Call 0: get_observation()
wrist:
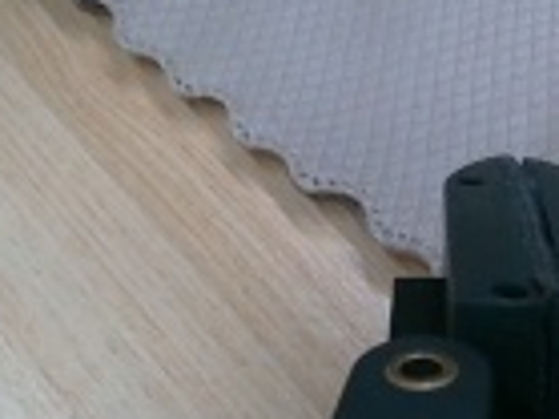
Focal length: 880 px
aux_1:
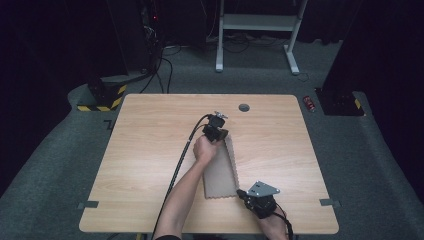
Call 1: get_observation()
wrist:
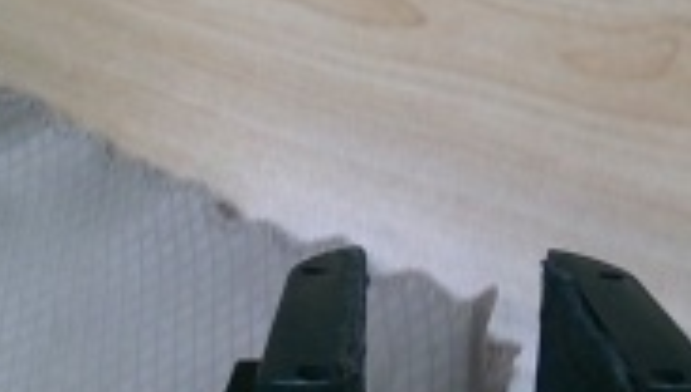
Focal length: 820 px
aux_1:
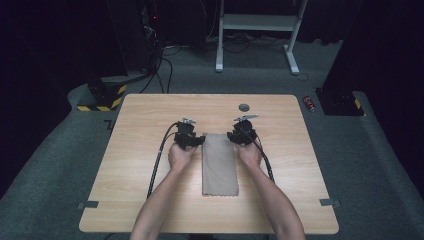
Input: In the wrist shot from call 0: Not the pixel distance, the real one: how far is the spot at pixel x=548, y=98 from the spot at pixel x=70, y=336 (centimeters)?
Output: ~7.8 cm
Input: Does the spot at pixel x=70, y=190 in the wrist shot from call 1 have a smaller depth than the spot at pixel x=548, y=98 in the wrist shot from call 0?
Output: no
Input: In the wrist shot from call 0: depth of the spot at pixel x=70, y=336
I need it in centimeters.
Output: ~12.8 cm
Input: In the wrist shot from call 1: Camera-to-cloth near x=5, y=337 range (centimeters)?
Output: ~14.2 cm
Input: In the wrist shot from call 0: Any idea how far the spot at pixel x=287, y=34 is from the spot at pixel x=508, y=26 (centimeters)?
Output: ~3.8 cm
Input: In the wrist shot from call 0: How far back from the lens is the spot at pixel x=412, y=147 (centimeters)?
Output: ~12.6 cm
